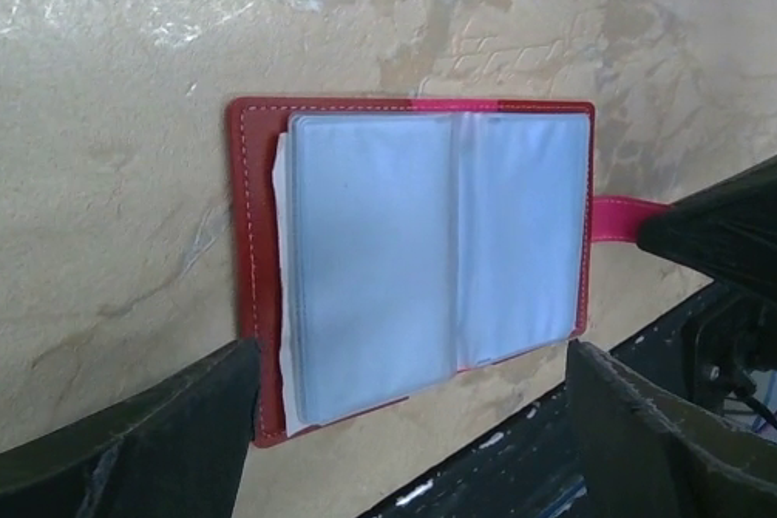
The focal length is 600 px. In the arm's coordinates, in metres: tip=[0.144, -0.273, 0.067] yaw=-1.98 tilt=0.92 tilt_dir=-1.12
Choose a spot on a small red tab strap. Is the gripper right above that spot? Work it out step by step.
Small red tab strap: pixel (617, 217)
Spot straight below the gripper: (315, 310)
Gap right in the image ≈ 0.146 m
Gap up in the image ≈ 0.017 m
Image right, in the arm's axes = (cos(yaw), sin(yaw)) = (cos(-1.98), sin(-1.98)) = (-0.398, -0.917)
Image up, in the arm's axes = (-sin(yaw), cos(yaw)) = (0.917, -0.398)
Move = gap right × image right + gap up × image up = 0.146 × (-0.398, -0.917) + 0.017 × (0.917, -0.398) = (-0.043, -0.141) m
New position = tip + move = (0.144, -0.273) + (-0.043, -0.141) = (0.101, -0.414) m
Length of the move = √((-0.043)² + (-0.141)²) = 0.147 m
Lined up (within 0.02 m)? 0.147 ≥ 0.02, so no
